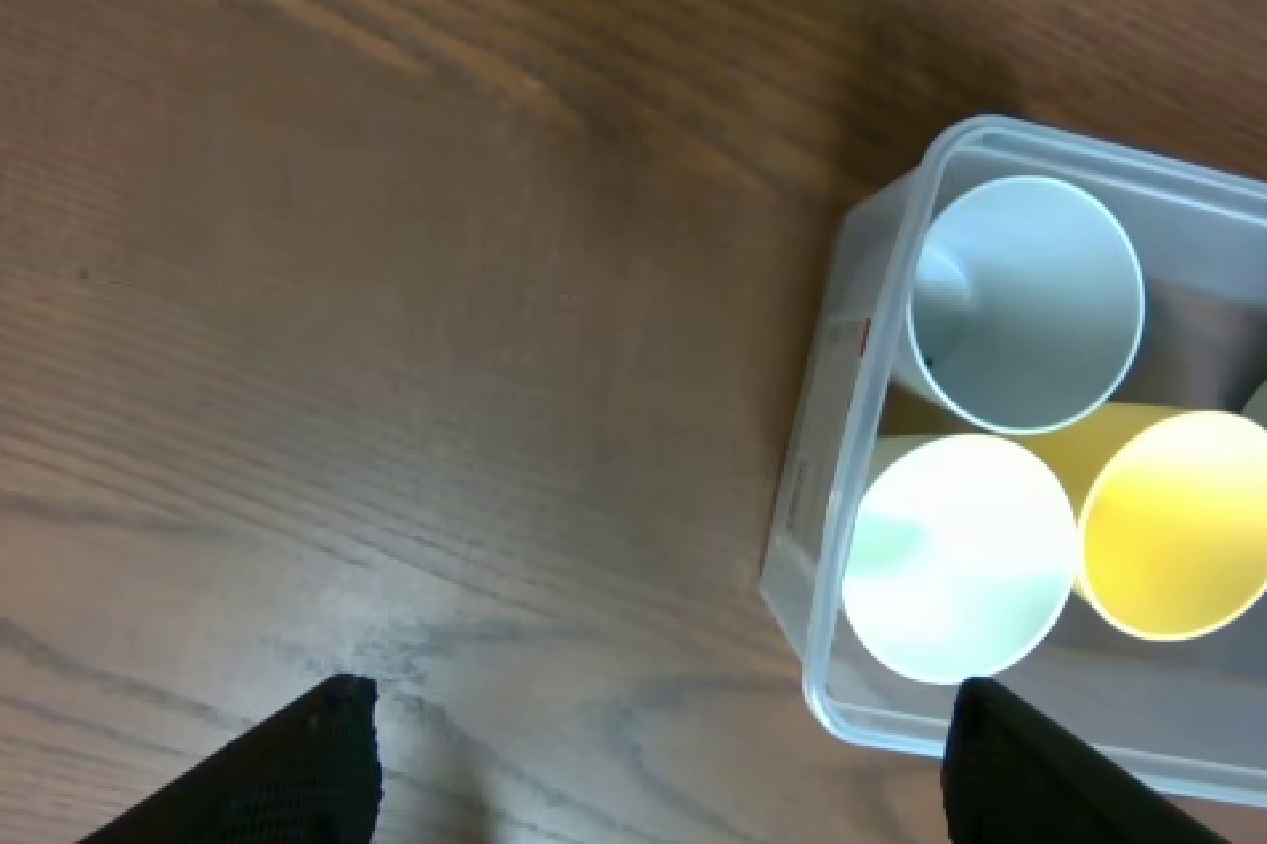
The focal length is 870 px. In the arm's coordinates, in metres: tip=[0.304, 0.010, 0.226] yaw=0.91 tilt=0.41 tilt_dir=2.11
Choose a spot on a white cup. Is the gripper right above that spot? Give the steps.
White cup: at (965, 548)
Spot straight below the gripper: (553, 459)
Error right in the image: about 0.123 m
Error up in the image: about -0.017 m
Image right, in the arm's axes = (cos(yaw), sin(yaw)) = (cos(0.91), sin(0.91)) = (0.614, 0.790)
Image up, in the arm's axes = (-sin(yaw), cos(yaw)) = (-0.790, 0.614)
Move = error right * image right + error up * image up = 0.123 * (0.614, 0.790) + (-0.017) * (-0.790, 0.614) = (0.089, 0.087) m
Target = tip + move = (0.304, 0.010) + (0.089, 0.087) = (0.393, 0.097) m
Distance to move = sqrt(0.089^2 + 0.087^2) = 0.124 m
Lined up (within 0.02 m)? 0.124 >= 0.02, so no
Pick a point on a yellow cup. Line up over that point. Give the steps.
Yellow cup: at (1178, 473)
Spot straight below the gripper: (553, 459)
Error right in the image: about 0.199 m
Error up in the image: about 0.004 m
Image right, in the arm's axes = (cos(yaw), sin(yaw)) = (cos(0.91), sin(0.91)) = (0.614, 0.790)
Image up, in the arm's axes = (-sin(yaw), cos(yaw)) = (-0.790, 0.614)
Move = error right * image right + error up * image up = 0.199 * (0.614, 0.790) + 0.004 * (-0.790, 0.614) = (0.119, 0.160) m
Target = tip + move = (0.304, 0.010) + (0.119, 0.160) = (0.423, 0.170) m
Distance to move = sqrt(0.119^2 + 0.160^2) = 0.199 m
Already lined up (within 0.02 m)? 0.199 >= 0.02, so no
